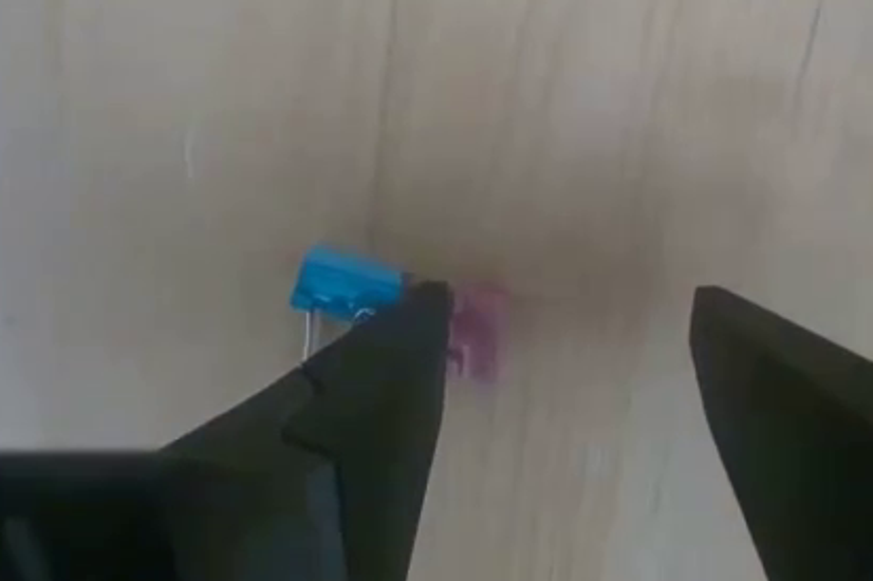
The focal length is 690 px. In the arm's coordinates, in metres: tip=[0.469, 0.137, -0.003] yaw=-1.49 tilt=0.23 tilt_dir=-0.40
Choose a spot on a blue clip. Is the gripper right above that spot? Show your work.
Blue clip: pixel (345, 286)
Spot straight below the gripper: (573, 334)
Error right in the picture: about -0.034 m
Error up in the picture: about 0.010 m
Picture right, in the arm's axes = (cos(yaw), sin(yaw)) = (cos(-1.49), sin(-1.49)) = (0.081, -0.997)
Picture up, in the arm's axes = (-sin(yaw), cos(yaw)) = (0.997, 0.081)
Move = error right * picture right + error up * picture up = -0.034 * (0.081, -0.997) + 0.010 * (0.997, 0.081) = (0.007, 0.035) m
Goal = tip + move = (0.469, 0.137) + (0.007, 0.035) = (0.476, 0.172) m
Distance to move = sqrt(0.007^2 + 0.035^2) = 0.036 m
Lined up (within 0.02 m)? 0.036 >= 0.02, so no
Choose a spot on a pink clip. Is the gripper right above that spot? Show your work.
Pink clip: pixel (472, 330)
Spot straight below the gripper: (573, 334)
Error right in the picture: about -0.016 m
Error up in the picture: about 0.001 m
Picture right, in the arm's axes = (cos(yaw), sin(yaw)) = (cos(-1.49), sin(-1.49)) = (0.081, -0.997)
Picture up, in the arm's axes = (-sin(yaw), cos(yaw)) = (0.997, 0.081)
Move = error right * picture right + error up * picture up = -0.016 * (0.081, -0.997) + 0.001 * (0.997, 0.081) = (0.000, 0.016) m
Goal = tip + move = (0.469, 0.137) + (0.000, 0.016) = (0.469, 0.153) m
Distance to move = sqrt(0.000^2 + 0.016^2) = 0.016 m
Lined up (within 0.02 m)? 0.016 < 0.02, so yes
